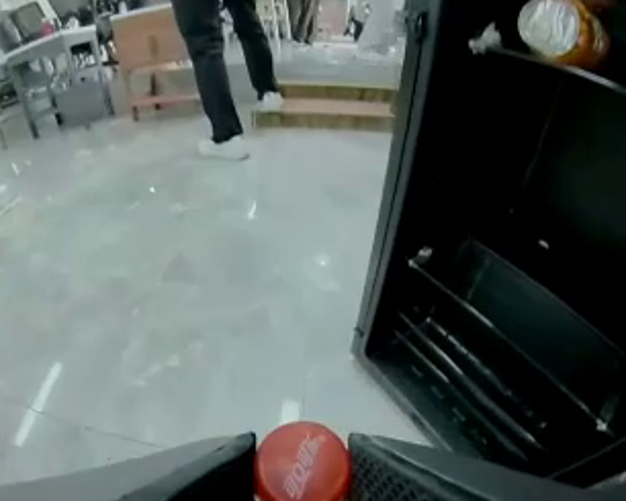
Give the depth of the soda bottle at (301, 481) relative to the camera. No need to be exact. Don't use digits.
Eight centimetres
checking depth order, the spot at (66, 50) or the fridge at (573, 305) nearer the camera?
The fridge at (573, 305)
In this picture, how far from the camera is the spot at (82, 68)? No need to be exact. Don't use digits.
Two hundred seven centimetres
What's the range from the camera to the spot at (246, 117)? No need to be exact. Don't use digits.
Two hundred one centimetres
